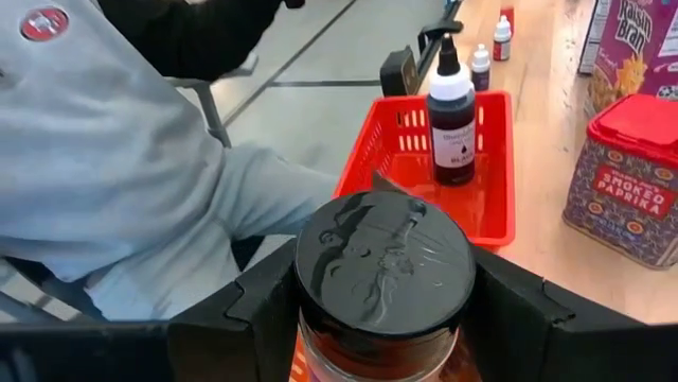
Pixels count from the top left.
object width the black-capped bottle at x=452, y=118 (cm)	3
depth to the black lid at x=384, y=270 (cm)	8
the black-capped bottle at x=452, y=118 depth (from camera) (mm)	245
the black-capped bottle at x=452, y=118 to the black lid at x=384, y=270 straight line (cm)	19
